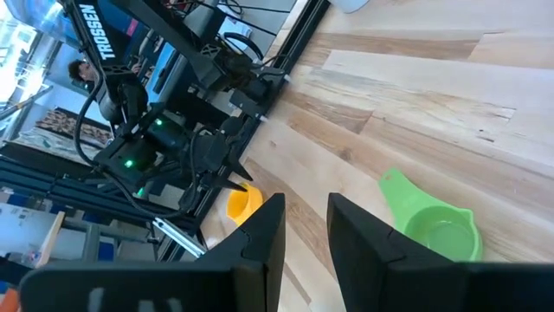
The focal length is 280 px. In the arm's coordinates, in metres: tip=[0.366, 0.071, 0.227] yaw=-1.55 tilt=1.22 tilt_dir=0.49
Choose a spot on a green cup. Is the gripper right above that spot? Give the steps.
Green cup: pixel (437, 227)
Going straight down, the gripper lands at: (517, 289)
Error right in the picture ≈ -0.038 m
Error up in the picture ≈ 0.061 m
Picture right, in the arm's axes = (cos(yaw), sin(yaw)) = (cos(-1.55), sin(-1.55)) = (0.021, -1.000)
Picture up, in the arm's axes = (-sin(yaw), cos(yaw)) = (1.000, 0.021)
Move = error right · picture right + error up · picture up = -0.038 · (0.021, -1.000) + 0.061 · (1.000, 0.021) = (0.060, 0.039) m
Goal = tip + move = (0.366, 0.071) + (0.060, 0.039) = (0.426, 0.110) m
Length of the move = √(0.060² + 0.039²) = 0.072 m
Lined up (within 0.02 m)? 0.072 ≥ 0.02, so no
